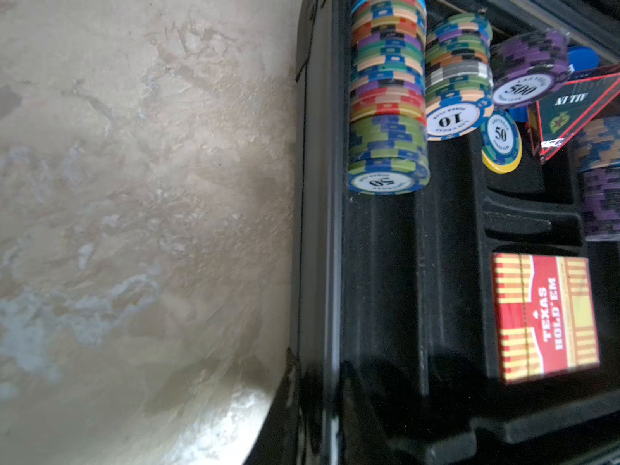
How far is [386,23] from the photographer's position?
0.336 ft

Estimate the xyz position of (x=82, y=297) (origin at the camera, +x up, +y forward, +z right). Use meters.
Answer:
(-0.022, 0.098, -0.081)

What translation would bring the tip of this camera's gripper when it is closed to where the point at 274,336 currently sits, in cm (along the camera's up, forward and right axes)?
(0.6, 1.9, -2.0)

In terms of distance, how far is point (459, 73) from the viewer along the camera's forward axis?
0.114 m

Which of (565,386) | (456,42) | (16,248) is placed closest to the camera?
(16,248)

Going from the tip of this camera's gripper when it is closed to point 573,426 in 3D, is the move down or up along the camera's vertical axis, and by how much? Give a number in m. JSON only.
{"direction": "down", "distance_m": 0.052}

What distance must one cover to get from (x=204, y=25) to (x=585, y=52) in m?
0.213

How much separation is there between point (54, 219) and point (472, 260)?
0.183m

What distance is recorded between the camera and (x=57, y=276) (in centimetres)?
9.6

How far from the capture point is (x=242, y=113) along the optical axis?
12.1cm

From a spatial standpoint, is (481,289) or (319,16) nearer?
(319,16)

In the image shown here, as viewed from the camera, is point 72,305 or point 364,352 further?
point 364,352

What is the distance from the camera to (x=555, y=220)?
16.9 cm

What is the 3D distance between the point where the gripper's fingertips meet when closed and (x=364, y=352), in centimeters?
3.1

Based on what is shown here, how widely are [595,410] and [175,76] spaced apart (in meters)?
0.272

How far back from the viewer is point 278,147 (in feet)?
0.408

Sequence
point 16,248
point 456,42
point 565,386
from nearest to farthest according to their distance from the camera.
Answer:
point 16,248 → point 456,42 → point 565,386

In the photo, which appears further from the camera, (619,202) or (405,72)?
(619,202)

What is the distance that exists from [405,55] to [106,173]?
0.126 meters

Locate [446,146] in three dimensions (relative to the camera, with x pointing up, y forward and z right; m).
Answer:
(0.046, 0.144, 0.078)

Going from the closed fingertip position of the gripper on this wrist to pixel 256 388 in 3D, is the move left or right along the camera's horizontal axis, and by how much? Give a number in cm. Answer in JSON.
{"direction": "left", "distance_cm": 2.7}

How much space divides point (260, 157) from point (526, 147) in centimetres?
18.3

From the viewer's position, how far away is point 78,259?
0.098m

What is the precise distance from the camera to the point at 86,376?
0.312 feet

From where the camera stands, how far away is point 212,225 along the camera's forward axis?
0.113 meters

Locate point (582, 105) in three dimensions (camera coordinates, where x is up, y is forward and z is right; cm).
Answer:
(7.2, 14.9, 16.7)

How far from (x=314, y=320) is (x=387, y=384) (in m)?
0.066
